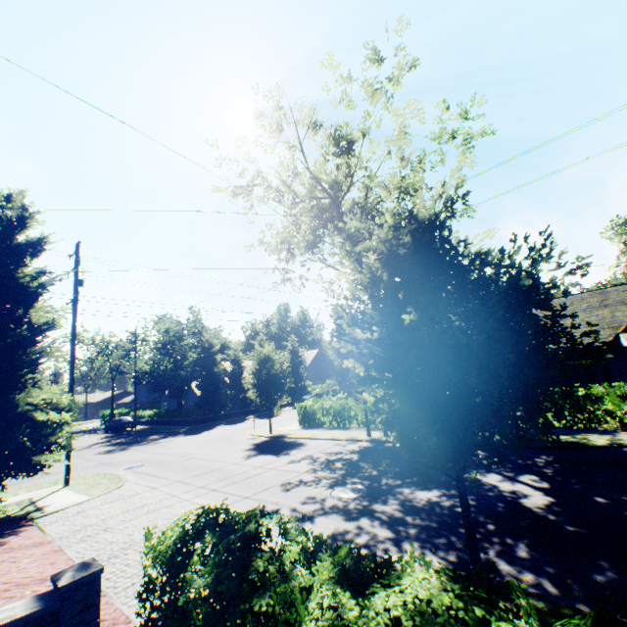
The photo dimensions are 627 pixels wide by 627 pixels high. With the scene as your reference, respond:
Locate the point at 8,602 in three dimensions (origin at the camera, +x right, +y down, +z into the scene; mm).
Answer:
(-5441, 5162, 5590)

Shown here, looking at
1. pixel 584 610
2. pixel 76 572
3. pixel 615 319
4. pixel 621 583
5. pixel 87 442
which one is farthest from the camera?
pixel 87 442

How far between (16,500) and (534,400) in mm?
18273

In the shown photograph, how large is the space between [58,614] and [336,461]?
34.8 feet

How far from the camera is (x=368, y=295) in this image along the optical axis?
517 cm

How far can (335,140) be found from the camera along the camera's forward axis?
744 inches

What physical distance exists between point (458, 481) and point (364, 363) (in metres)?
12.2

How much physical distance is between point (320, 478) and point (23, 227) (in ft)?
50.5

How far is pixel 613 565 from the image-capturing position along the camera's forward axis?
5031mm

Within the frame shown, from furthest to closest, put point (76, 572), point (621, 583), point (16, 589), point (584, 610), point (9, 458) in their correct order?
point (9, 458)
point (16, 589)
point (621, 583)
point (584, 610)
point (76, 572)

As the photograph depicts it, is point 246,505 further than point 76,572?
Yes

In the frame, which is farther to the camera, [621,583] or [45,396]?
[45,396]

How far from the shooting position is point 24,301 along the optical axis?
1208 cm

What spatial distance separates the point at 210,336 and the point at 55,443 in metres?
27.7

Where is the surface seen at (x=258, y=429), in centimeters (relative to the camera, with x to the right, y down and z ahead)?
(-439, 922, 2489)

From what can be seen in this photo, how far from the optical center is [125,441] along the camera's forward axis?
28.0 meters

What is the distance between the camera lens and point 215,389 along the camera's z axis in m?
37.8

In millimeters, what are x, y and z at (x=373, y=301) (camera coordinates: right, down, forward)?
(1017, -207, 5293)

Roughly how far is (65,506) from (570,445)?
18087mm

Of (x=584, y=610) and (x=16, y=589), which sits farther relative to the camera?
(x=16, y=589)

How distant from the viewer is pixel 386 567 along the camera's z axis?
287 centimetres

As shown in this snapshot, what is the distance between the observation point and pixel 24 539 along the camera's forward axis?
28.3 feet

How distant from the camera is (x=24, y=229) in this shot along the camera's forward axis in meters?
13.0
